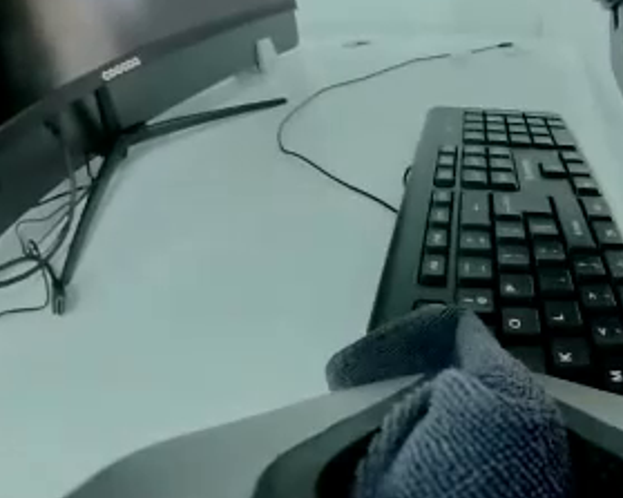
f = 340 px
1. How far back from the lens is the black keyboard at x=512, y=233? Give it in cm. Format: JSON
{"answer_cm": 15.5}
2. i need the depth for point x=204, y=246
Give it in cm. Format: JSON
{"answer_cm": 26.5}
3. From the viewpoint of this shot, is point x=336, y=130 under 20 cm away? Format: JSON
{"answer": false}
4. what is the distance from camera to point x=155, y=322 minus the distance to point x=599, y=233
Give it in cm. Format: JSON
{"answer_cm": 9.1}
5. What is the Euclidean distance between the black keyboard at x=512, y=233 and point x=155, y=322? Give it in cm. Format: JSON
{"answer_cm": 22.0}
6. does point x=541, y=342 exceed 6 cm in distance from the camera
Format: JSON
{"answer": true}
